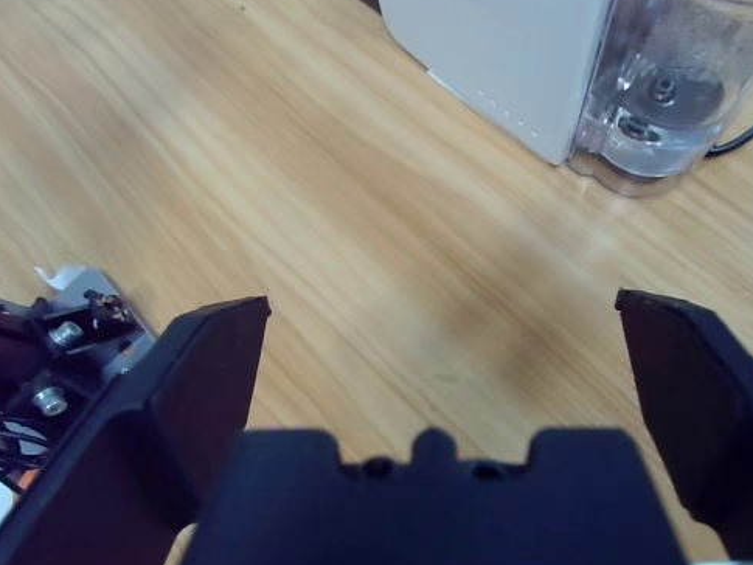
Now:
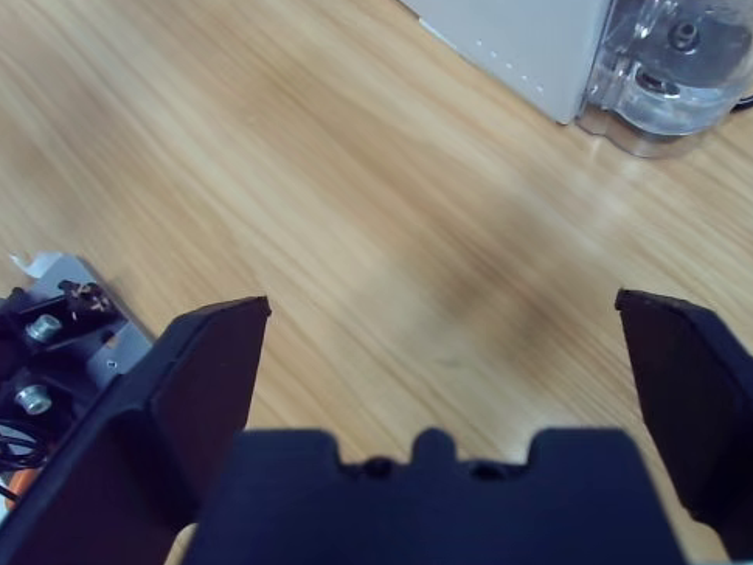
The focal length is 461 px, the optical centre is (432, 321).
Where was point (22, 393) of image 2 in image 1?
[40, 394]
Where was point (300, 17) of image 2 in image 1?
[320, 66]
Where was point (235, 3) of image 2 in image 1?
[262, 52]
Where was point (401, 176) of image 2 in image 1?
[407, 207]
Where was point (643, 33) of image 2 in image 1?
[625, 86]
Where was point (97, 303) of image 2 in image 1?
[118, 313]
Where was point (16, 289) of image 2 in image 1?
[39, 299]
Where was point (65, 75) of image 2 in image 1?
[101, 107]
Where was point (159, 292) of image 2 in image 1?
[175, 306]
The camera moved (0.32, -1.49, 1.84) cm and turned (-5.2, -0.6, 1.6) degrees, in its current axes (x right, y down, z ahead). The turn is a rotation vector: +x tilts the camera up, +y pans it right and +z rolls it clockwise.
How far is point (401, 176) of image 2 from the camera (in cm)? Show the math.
Same point in image 1: (407, 207)
Lens distortion: small
With the camera's turn undone = (407, 207) rotated by (5.2, 0.6, -1.6) degrees = (407, 162)
Parallax in y = 162 − 176 = -14 px
Pixels from centre = 162 − 321 = -159 px
Depth = (focal length × move down − pixels from centre × move ahead) ÷ parallax = (461 × (-1.49) − (-159) × 1.84) ÷ (-14) = (-686.89 − (-292.56)) ÷ (-14) = -394.33 ÷ (-14) = 28.2 cm
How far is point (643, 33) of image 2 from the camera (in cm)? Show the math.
Same point in image 1: (625, 86)
Lens distortion: small
With the camera's turn undone = (625, 86) rotated by (5.2, 0.6, -1.6) degrees = (634, 24)
Parallax in x = 634 − 643 = -9 px, too small to triangulate
Depth by eye ≈ 19.6 cm
